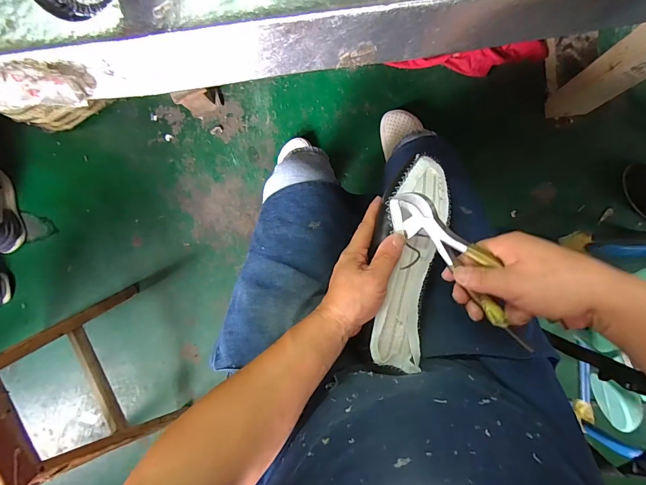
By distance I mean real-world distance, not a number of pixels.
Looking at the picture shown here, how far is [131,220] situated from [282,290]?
2.767ft

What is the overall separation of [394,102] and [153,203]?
2.507 ft

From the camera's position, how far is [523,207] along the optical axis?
3.004 feet

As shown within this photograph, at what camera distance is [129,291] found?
1013 millimetres

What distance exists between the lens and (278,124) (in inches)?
39.63

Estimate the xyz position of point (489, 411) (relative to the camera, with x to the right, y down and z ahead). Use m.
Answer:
(0.145, 0.148, 0.304)

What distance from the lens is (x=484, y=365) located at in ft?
1.241

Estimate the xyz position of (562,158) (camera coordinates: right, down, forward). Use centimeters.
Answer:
(62.6, -21.9, 90.9)

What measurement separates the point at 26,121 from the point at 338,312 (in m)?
1.217

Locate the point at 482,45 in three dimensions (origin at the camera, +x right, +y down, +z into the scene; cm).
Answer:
(13.7, -16.9, 29.8)

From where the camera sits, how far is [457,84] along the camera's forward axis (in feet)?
3.081

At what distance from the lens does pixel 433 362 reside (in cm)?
38.9

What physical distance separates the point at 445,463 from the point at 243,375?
0.184 metres

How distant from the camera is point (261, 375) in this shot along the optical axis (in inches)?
12.96

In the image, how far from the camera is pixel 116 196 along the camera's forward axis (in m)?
1.075

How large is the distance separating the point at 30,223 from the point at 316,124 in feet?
3.138

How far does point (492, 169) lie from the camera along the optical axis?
0.945 metres

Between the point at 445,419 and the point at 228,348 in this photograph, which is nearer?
the point at 445,419

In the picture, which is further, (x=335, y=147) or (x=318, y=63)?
(x=335, y=147)

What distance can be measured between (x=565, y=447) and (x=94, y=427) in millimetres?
1241

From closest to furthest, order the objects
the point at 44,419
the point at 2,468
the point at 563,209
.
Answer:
1. the point at 2,468
2. the point at 563,209
3. the point at 44,419

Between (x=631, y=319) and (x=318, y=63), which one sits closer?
(x=631, y=319)

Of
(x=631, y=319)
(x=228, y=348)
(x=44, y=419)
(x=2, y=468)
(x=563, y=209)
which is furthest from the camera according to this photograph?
(x=44, y=419)
